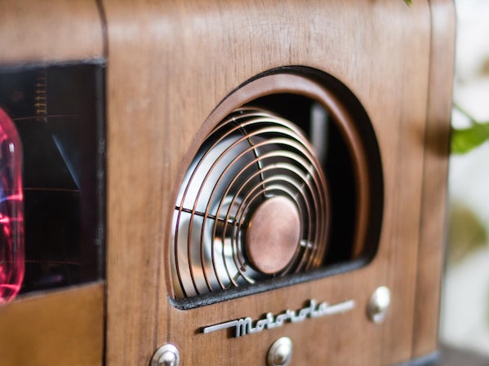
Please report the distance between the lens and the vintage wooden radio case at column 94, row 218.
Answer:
~70.5 cm
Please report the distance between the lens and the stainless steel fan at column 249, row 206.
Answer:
~78.9 cm
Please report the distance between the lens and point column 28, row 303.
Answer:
~68.5 cm
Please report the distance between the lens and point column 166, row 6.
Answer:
~71.2 cm
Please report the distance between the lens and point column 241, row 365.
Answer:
~78.2 cm
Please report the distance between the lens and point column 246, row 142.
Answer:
~78.5 cm
